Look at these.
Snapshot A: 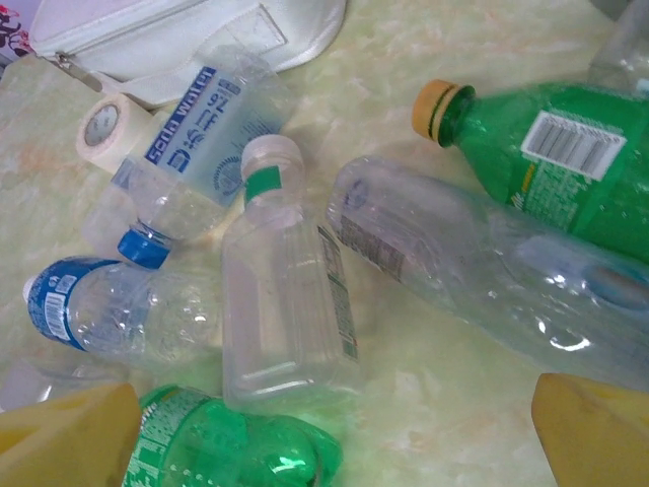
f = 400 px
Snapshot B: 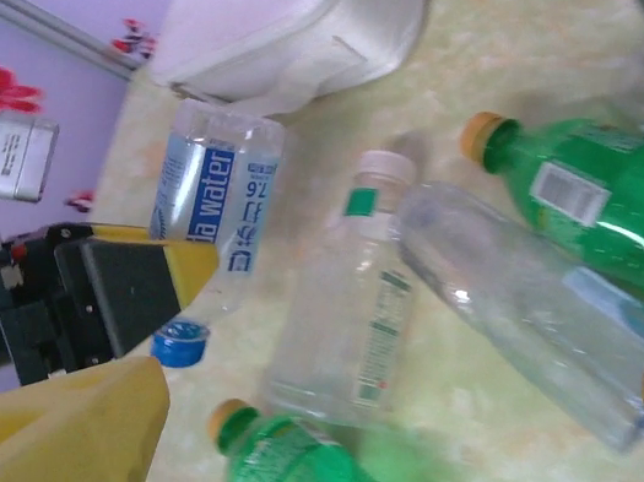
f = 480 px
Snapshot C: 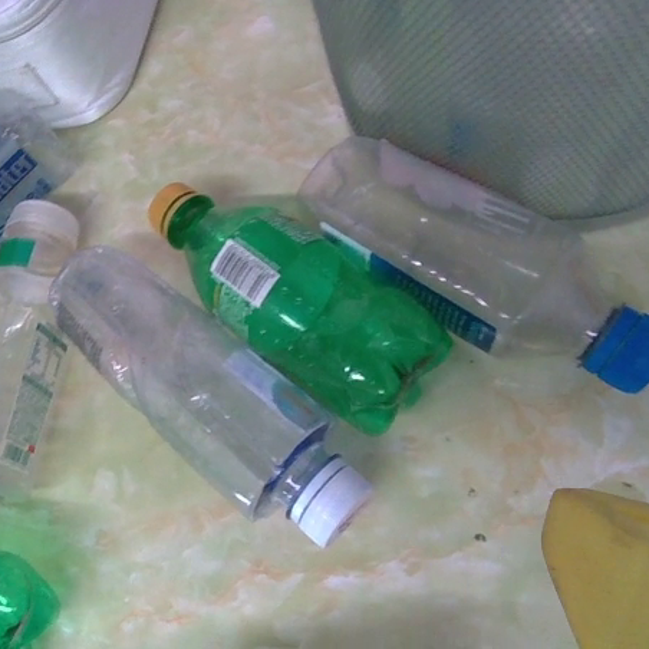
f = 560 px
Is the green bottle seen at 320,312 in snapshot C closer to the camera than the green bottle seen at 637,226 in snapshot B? No
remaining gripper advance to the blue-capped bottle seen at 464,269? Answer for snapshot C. 14.0 centimetres
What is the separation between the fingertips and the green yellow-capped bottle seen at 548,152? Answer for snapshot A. 12.5 centimetres
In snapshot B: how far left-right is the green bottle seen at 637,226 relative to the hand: 9.2 centimetres right
